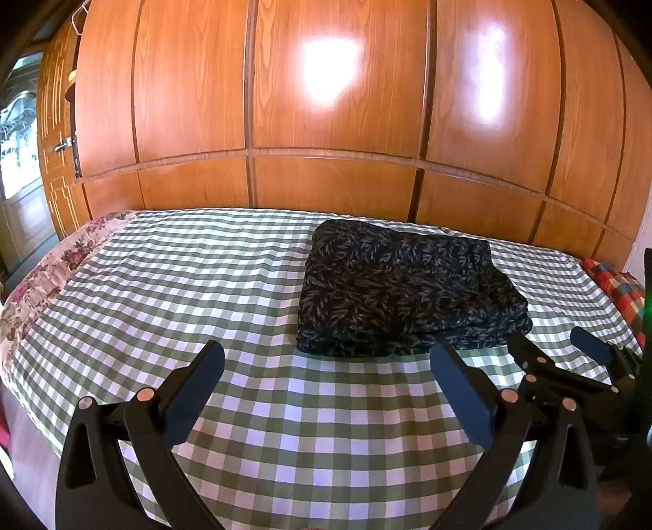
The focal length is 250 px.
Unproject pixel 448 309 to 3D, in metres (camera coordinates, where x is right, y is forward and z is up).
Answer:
(0.139, 0.257, -0.040)

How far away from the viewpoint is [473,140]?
16.55 inches

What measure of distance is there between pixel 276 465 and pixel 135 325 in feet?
0.793

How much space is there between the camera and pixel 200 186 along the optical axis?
1.753 feet

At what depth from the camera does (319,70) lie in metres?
0.370

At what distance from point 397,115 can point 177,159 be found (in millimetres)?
513

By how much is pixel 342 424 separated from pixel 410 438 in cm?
6.4

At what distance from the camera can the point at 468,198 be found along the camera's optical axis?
1.684 ft

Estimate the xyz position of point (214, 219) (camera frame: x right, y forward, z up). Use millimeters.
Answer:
(-231, 483, 114)

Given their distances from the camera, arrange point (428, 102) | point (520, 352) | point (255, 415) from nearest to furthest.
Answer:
point (520, 352)
point (255, 415)
point (428, 102)

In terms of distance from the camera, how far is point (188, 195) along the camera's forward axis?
54.8 centimetres

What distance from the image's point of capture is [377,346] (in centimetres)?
25.0

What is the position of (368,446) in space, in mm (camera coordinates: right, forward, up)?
(38, 176, -148)

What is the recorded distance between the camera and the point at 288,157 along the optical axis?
0.493m

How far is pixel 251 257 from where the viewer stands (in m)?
0.387

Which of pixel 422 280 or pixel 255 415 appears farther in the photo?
pixel 422 280

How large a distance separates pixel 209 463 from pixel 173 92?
0.676 meters

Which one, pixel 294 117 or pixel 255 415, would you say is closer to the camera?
pixel 255 415

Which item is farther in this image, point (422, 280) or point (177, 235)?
point (177, 235)

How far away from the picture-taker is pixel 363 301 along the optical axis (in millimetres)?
279

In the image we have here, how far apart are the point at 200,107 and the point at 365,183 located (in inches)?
16.41

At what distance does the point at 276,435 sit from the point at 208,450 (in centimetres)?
6.4

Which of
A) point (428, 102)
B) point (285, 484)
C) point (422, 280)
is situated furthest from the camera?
point (428, 102)
